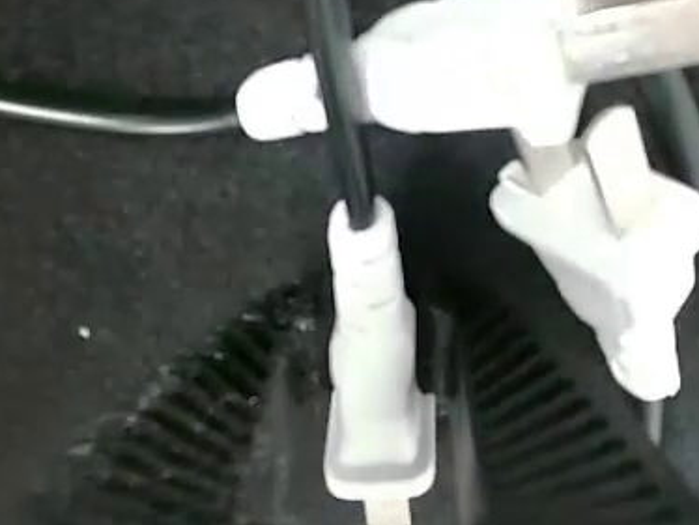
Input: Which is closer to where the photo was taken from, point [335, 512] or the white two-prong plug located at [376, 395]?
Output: the white two-prong plug located at [376, 395]
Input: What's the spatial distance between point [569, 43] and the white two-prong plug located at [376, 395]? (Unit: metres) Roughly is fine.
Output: 0.06 m
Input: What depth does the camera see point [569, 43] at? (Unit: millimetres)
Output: 75 mm
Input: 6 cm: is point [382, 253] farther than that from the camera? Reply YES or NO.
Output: YES
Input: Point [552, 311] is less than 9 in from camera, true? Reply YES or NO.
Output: YES
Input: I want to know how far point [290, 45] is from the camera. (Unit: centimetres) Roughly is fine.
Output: 10 cm
